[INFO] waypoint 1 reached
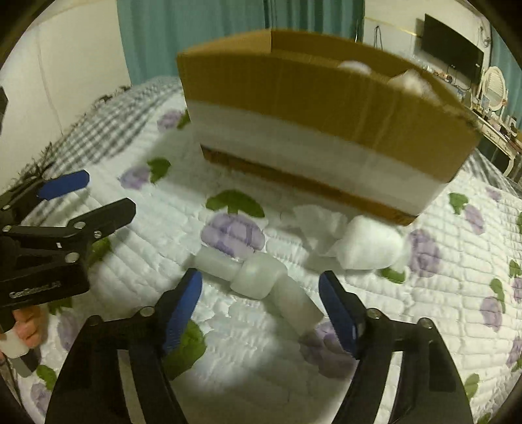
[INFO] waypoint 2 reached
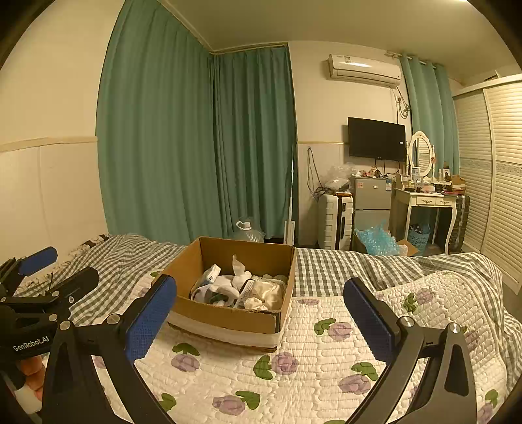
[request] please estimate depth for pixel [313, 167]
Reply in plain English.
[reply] The camera is 209.0 centimeters from pixel [313, 167].
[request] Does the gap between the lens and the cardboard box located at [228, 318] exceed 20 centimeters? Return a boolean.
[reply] true
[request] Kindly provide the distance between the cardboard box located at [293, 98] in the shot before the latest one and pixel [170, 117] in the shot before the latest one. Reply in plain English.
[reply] 22.6 centimeters
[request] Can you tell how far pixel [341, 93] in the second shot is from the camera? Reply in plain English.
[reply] Depth: 179.8 centimeters.
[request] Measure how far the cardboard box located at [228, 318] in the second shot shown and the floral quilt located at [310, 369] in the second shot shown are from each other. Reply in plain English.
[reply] About 15.6 centimeters, straight-line.
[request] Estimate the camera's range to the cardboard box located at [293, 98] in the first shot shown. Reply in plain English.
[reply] Estimated at 9.9 centimeters.
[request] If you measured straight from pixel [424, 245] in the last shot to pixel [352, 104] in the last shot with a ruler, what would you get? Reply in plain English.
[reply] Around 173.0 centimeters, point to point.
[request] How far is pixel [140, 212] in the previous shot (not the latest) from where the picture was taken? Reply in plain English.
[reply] It's 16.8 centimeters away.
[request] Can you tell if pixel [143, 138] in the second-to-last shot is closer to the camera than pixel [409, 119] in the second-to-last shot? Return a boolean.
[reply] false
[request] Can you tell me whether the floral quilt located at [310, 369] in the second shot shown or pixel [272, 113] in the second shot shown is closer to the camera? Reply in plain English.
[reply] The floral quilt located at [310, 369] in the second shot shown sits closer.
